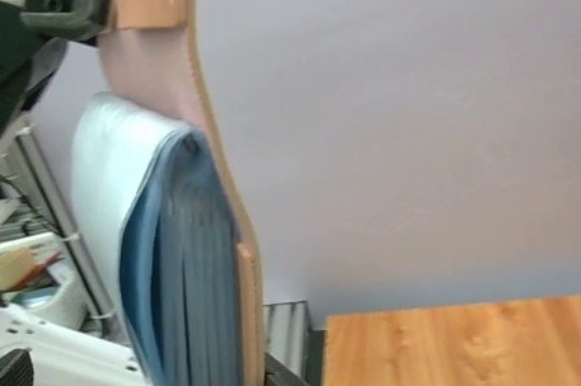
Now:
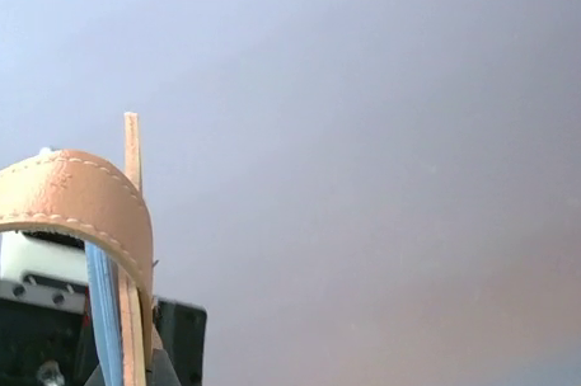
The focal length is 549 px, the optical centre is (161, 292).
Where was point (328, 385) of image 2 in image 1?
[438, 217]
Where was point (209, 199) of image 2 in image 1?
out of view
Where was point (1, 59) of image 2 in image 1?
out of view
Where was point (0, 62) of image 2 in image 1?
out of view
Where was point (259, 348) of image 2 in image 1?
[374, 161]
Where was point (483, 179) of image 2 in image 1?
out of view
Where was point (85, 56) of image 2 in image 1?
out of view
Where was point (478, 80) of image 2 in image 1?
out of view
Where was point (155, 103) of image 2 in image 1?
out of view
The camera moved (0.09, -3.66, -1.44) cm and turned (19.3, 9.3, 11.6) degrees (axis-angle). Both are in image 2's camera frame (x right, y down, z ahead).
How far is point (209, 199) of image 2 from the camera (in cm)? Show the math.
In image 1: out of view, so can't triangulate
Depth by eye: about 62.6 cm
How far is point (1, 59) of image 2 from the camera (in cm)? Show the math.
In image 1: out of view, so can't triangulate
Depth by eye: about 57.8 cm
